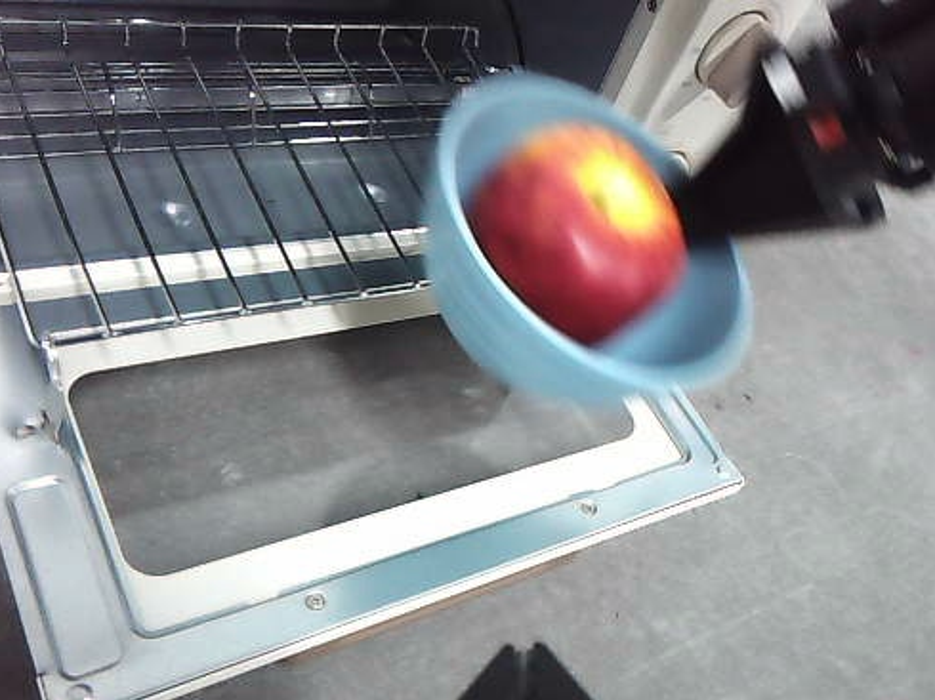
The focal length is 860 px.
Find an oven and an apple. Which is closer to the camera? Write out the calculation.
Oven: at (247, 456), depth ≈ 37.3 cm
Apple: at (573, 218), depth ≈ 29.1 cm
Compare the depths: 29.1 < 37.3
Answer: apple
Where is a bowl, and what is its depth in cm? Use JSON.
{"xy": [687, 342], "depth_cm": 32.4}
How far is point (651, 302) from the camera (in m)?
0.31
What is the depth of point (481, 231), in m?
0.30
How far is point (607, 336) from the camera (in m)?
0.32
